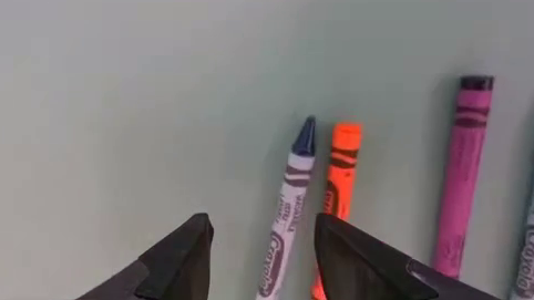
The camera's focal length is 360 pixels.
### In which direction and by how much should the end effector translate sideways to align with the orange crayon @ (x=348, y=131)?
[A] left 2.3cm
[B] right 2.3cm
[B]

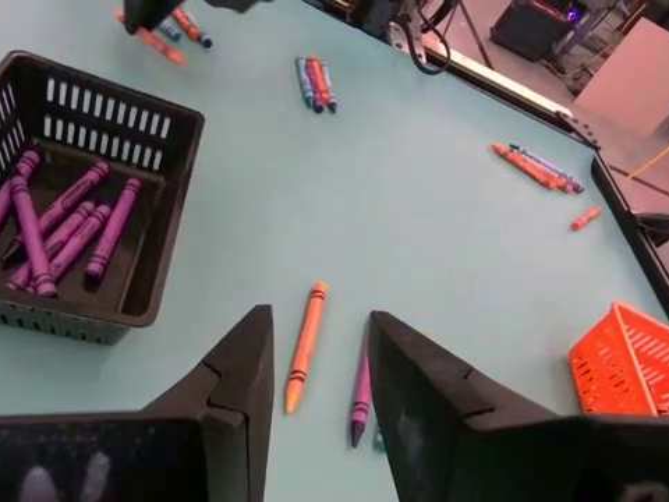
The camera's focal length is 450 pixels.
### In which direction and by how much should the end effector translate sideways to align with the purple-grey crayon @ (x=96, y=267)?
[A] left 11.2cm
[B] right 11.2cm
[A]

